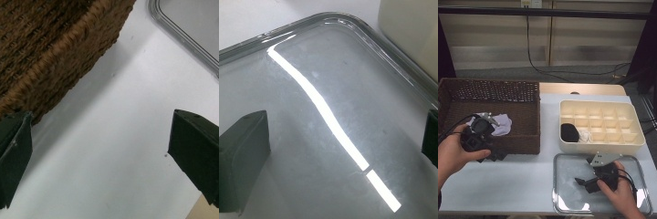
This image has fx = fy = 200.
Prompt: So how far away from us is the surface at 53,200 in this picture, in centimetres? No need to be exact. Format: JSON
Response: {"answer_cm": 19}

Prompt: So how far away from us is the surface at 140,142 in this picture, in centimetres? No need to be exact. Format: JSON
Response: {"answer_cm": 23}

Prompt: So how far away from us is the surface at 120,115 in this picture, in centimetres? No need to be exact. Format: JSON
Response: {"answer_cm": 23}

